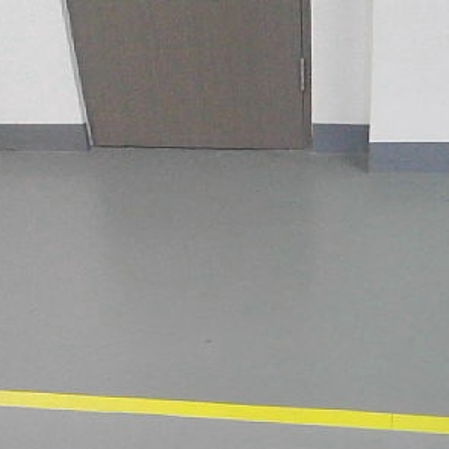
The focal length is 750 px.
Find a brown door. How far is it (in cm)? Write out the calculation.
Position in the image: (189, 71)
Edge pixels: (79, 74), (310, 74)
Apparent span = 310 - 79 = 231 px
Actual span ≈ 92.6 cm
Depth = focal length × actual span / apparent span = 750 × 92.6 / 231 = 300.6 cm
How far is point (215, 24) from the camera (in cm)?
280.8
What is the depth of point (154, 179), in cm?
280.7
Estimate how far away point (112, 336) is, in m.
1.877
